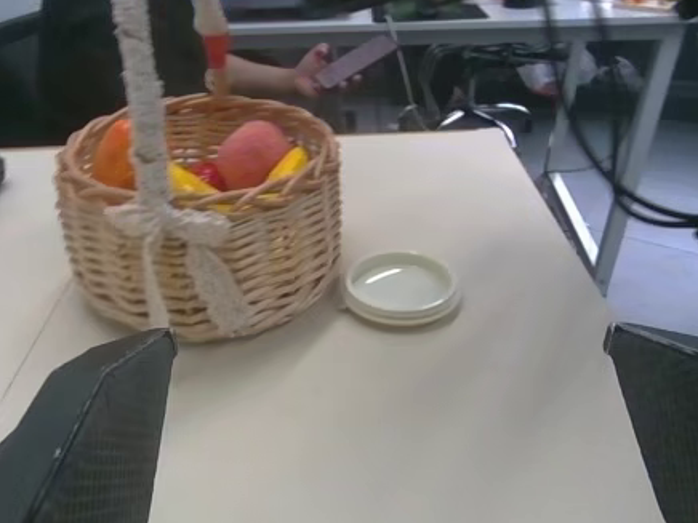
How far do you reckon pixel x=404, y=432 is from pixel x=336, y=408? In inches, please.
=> Approximately 1.6 in.
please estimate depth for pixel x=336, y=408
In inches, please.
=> Approximately 14.2 in.
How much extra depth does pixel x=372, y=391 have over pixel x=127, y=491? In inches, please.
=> Approximately 11.8 in.
